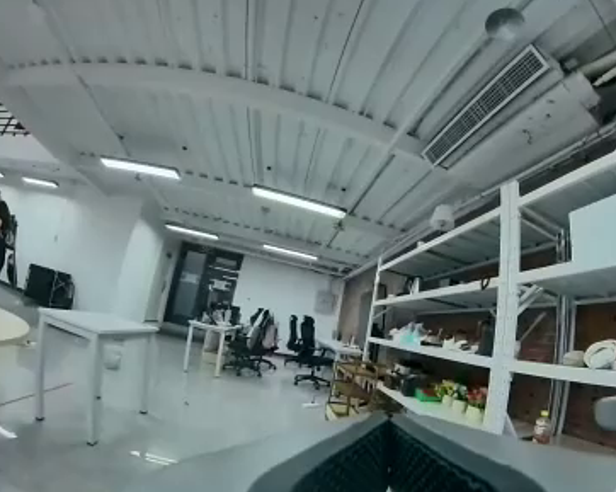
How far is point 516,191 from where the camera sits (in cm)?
107.0

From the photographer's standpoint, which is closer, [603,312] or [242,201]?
[603,312]

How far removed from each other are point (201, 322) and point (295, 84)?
11.453ft

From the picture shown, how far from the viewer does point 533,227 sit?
3.797ft

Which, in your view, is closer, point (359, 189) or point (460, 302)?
point (460, 302)

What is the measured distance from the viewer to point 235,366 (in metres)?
4.50

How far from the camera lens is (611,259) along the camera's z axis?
485 millimetres

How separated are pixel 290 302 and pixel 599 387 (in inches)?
216.38

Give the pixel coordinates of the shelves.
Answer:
(558, 361)

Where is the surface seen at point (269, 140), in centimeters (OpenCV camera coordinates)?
(-45.5, -117.8, 291.7)

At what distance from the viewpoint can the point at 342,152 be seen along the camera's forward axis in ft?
9.12

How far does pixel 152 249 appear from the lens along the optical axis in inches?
225.39

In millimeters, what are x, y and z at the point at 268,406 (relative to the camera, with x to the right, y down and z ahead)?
(-556, 1834, 2710)

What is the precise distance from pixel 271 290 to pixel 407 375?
406.1 centimetres

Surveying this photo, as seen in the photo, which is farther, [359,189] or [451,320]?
[359,189]

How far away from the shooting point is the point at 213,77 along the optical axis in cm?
209.5

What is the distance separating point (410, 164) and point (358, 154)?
0.58 metres

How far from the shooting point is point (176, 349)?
16.332 ft
